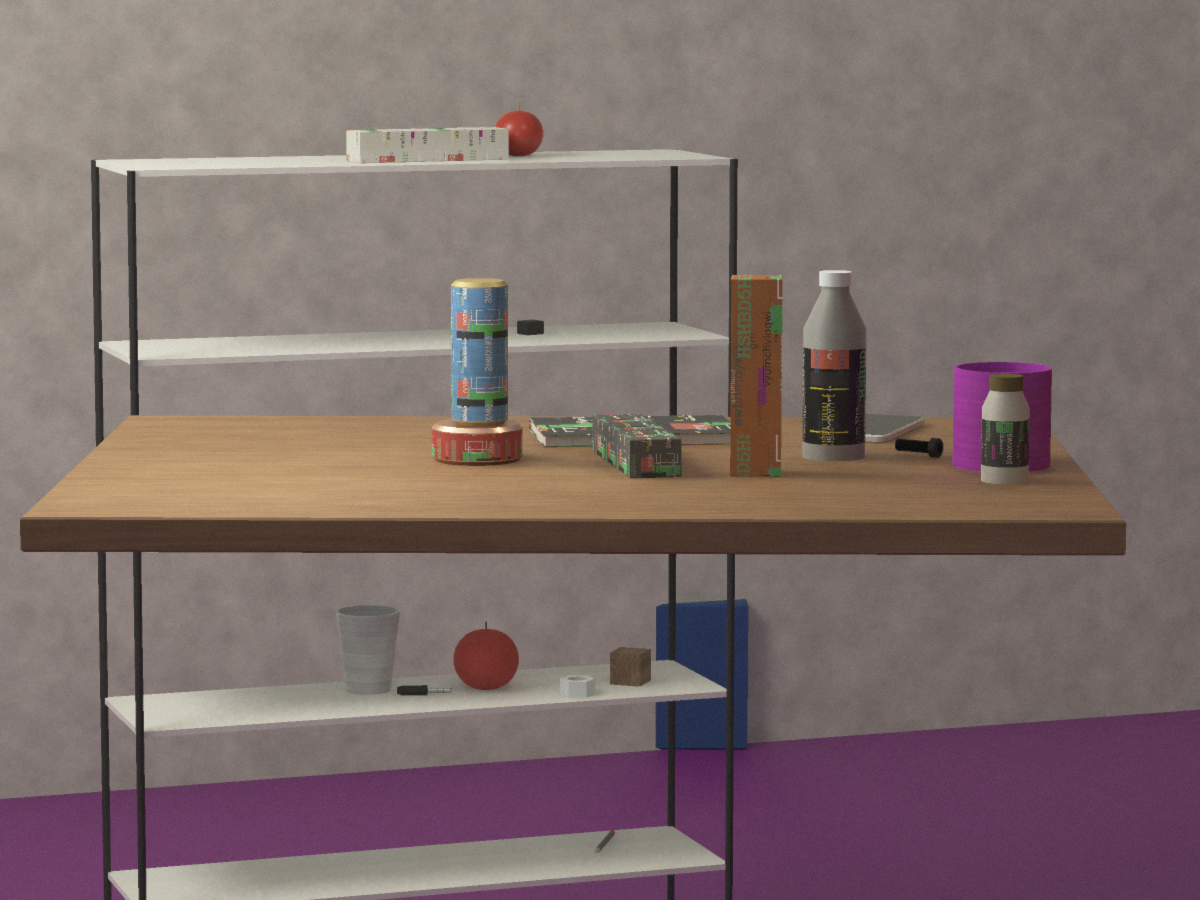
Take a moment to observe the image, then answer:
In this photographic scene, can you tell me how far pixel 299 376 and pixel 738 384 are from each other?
280.7 cm

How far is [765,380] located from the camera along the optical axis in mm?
3333

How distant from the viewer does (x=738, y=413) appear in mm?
3338

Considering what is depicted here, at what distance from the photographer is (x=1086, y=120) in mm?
6479

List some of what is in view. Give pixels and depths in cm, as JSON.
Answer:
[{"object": "bottle", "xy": [1005, 431], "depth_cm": 329.7}, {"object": "can", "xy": [477, 443], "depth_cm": 340.4}]

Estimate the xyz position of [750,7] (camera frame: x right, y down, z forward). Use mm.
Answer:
(256, -752, 6245)

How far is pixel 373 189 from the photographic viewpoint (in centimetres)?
607.0

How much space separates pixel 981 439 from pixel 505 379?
0.45 m

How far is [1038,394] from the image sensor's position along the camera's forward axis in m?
3.38

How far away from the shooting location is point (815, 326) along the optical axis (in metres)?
3.44

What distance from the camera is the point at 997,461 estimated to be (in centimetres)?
330.2

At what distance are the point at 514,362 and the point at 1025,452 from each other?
9.626 ft

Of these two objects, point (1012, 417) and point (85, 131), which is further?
point (85, 131)

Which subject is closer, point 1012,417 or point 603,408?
point 1012,417

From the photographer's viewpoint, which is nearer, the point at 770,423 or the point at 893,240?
the point at 770,423

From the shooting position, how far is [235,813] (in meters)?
5.90

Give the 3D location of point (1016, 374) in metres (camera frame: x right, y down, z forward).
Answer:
(0.376, -0.068, 3.320)

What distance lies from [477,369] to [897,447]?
409mm
